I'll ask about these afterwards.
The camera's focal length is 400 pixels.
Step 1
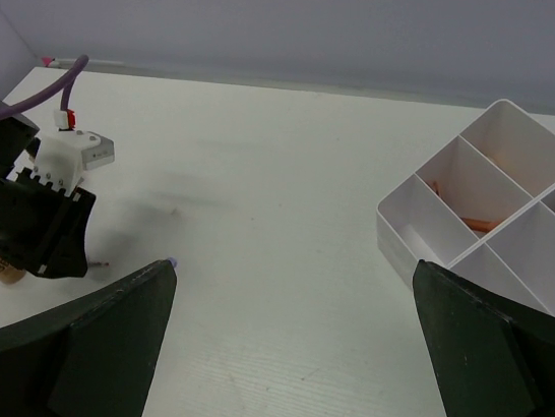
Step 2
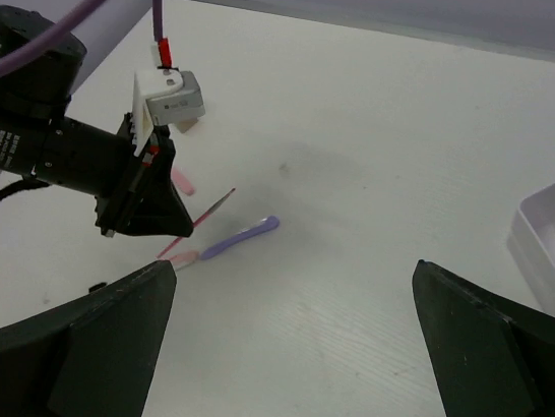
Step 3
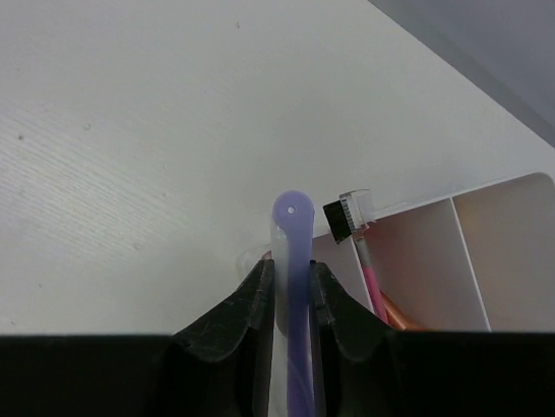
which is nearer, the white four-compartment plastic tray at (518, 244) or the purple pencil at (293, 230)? It looks like the purple pencil is nearer.
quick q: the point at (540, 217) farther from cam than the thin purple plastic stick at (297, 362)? yes
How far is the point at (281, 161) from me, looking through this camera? About 29.7 cm from the camera.
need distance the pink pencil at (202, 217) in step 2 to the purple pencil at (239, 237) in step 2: Somewhere around 6.2 cm.
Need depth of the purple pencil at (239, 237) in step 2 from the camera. 48.0 cm.
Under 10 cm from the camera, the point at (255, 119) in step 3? no
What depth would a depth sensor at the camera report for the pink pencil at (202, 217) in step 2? Around 50.9 cm.
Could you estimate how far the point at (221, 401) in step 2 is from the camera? About 39.4 cm.
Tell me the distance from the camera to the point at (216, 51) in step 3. Maybe 29.2 cm.
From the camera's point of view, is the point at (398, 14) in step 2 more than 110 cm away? no
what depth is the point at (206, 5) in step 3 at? Close to 29.4 cm.
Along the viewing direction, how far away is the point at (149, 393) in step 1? It's about 40.5 cm away.
